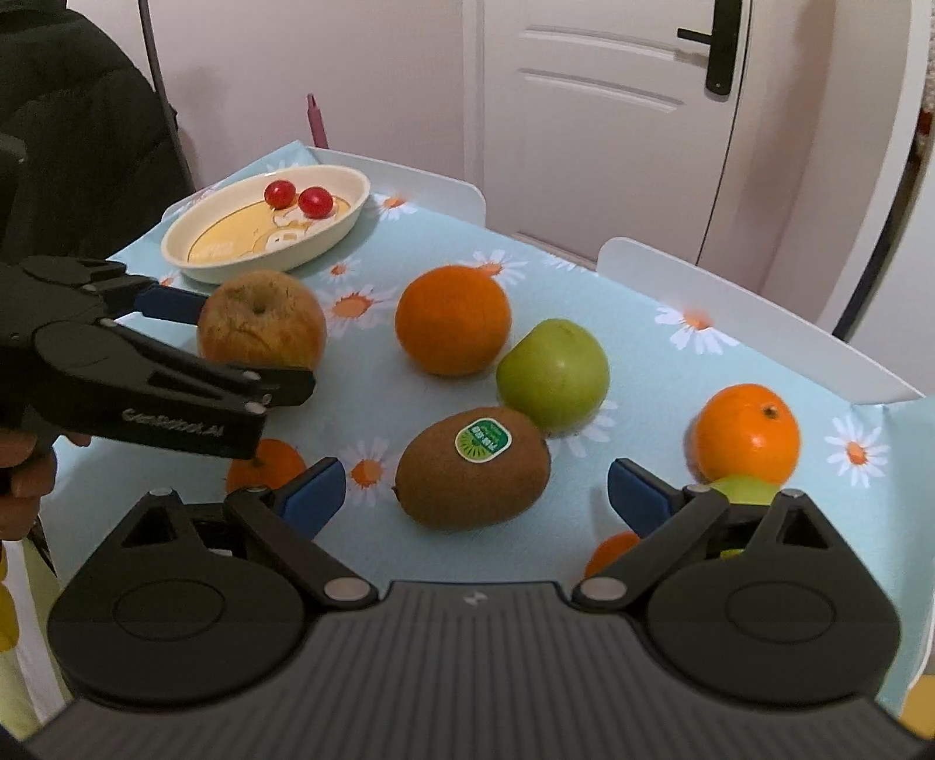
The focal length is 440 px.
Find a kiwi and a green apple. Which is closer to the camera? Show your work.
Kiwi: pixel (443, 489), depth ≈ 16.0 cm
Green apple: pixel (553, 376), depth ≈ 18.7 cm
Compare the depths: 16.0 < 18.7
Closer: kiwi
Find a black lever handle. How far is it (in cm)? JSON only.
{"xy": [725, 30], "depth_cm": 64.4}
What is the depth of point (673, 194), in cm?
101.7
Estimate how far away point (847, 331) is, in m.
0.262
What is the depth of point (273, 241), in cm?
34.9
